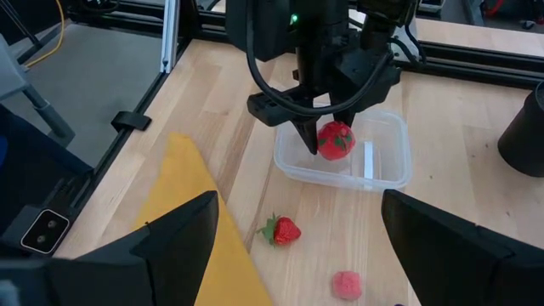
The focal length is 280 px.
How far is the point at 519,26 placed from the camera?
6.576 feet

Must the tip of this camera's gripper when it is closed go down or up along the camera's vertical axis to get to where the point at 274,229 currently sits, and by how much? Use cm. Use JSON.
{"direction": "down", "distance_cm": 7.1}

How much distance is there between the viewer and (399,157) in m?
0.36

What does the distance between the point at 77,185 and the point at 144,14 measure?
1.347ft

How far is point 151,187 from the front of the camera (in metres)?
0.38

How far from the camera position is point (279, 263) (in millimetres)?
325

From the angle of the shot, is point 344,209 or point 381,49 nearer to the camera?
point 381,49

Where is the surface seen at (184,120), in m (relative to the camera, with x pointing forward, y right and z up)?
(0.444, -0.143, 0.056)

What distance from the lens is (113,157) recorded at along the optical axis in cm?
40.5

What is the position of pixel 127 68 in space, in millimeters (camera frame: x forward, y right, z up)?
(1725, -917, 547)

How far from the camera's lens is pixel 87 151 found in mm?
1377

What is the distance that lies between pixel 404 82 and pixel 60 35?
2343 mm

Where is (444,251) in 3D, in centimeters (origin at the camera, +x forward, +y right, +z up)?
(7.2, 4.5, -2.5)

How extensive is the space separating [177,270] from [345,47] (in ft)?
0.85

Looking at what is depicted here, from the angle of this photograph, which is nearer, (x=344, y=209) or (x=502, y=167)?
(x=344, y=209)

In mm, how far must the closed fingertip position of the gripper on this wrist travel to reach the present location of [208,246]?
38

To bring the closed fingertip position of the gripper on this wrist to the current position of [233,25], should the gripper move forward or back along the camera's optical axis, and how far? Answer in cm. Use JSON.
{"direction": "forward", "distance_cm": 11.4}

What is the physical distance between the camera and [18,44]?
1.80 meters

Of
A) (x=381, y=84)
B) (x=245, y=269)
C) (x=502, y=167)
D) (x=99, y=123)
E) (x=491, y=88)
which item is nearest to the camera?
(x=381, y=84)

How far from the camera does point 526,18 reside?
2.02 m

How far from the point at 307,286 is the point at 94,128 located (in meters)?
1.54

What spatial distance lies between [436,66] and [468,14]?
2.20 m

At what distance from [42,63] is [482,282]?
2.36 m

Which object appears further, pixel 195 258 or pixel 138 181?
pixel 138 181

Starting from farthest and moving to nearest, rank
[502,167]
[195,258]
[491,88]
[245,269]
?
[491,88], [502,167], [245,269], [195,258]

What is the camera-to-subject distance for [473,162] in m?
0.40

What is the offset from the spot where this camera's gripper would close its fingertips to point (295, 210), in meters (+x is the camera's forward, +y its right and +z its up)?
(0.253, 0.019, -0.054)
